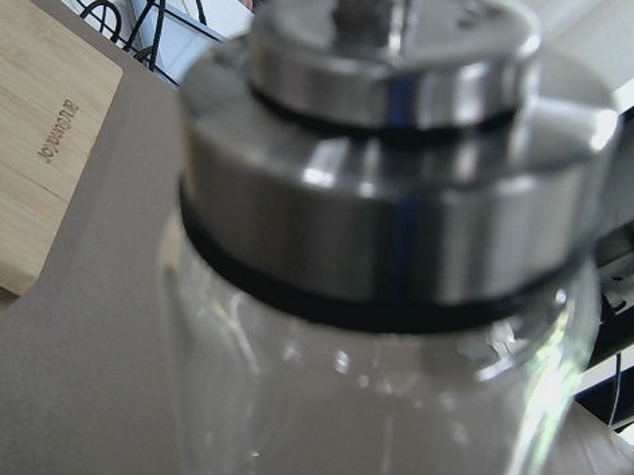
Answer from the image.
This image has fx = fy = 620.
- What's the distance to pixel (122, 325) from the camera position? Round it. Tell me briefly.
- 14 in or so.
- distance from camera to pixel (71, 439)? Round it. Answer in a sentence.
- That's 11 in.
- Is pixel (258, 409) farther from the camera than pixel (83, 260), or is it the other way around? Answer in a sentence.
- That would be pixel (83, 260).
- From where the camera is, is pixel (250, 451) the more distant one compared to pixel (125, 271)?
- No
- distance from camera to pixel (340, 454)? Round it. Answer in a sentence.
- The camera is 10 in from pixel (340, 454).
